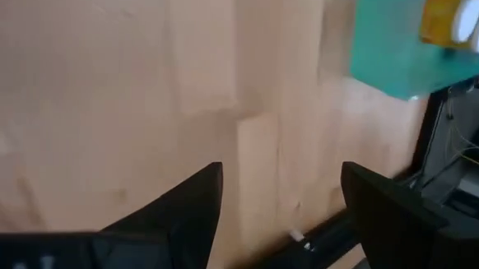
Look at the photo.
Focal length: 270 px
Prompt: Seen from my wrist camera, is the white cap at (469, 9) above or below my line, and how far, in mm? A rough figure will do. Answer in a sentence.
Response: It's 74 millimetres up.

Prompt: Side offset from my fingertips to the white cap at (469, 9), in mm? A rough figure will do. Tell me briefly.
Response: Best guess: 199 millimetres right.

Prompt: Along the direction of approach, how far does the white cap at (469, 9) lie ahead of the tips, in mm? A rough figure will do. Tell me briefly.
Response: About 196 millimetres.

